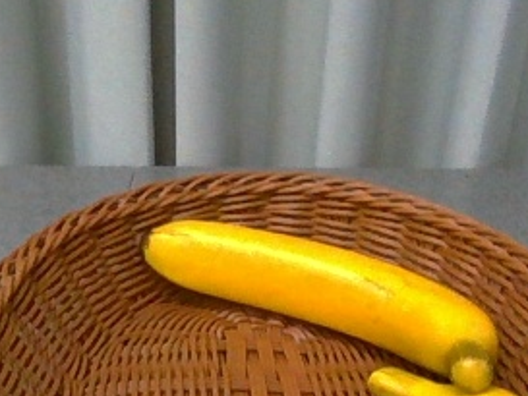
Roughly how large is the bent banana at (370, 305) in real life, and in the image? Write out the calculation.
True size ≈ 17.5 cm
Endpoints: (158, 228), (496, 351)
Apparent size = √((496 − 158)² + (351 − 228)²) = 360 px
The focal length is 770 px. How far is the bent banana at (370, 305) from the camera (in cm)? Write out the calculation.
Depth = focal length × true size ÷ apparent size = 770 × 17.5 ÷ 360 = 37.4 cm
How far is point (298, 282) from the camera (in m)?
0.38
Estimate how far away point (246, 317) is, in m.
0.41
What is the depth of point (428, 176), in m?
0.62
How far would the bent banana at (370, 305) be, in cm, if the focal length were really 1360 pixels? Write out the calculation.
Depth = focal length × true size ÷ apparent size = 1360 × 17.5 ÷ 360 = 66.1 cm
